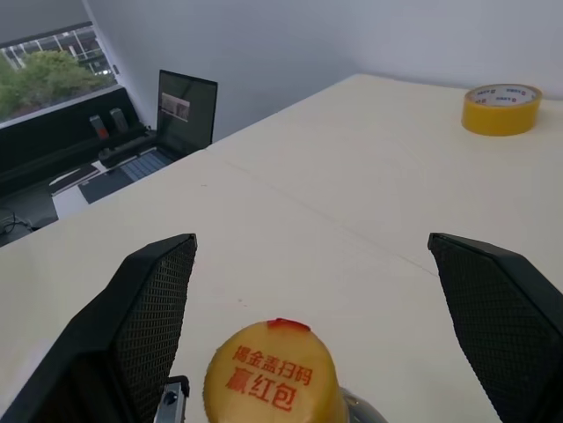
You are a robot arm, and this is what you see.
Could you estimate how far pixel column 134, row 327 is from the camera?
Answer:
Close to 6.2 centimetres.
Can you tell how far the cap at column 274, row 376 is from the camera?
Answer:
8.4 centimetres from the camera.
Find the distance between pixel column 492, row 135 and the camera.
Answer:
About 48.4 centimetres.
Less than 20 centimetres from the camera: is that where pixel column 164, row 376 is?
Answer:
Yes
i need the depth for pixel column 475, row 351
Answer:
I'd say 7.9 centimetres.
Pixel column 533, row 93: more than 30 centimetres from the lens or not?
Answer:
Yes
